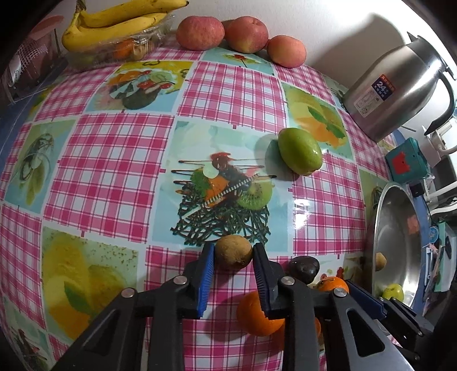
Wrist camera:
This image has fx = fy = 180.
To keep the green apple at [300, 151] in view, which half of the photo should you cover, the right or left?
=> left
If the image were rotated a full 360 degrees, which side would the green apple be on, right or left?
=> right
